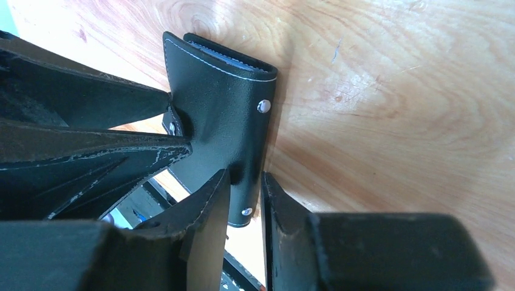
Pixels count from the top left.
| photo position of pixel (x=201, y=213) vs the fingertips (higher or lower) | lower |
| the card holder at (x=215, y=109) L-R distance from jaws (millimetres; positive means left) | 15 |
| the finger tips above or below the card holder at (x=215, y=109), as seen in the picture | below |
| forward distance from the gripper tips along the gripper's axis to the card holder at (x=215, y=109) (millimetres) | 20 |
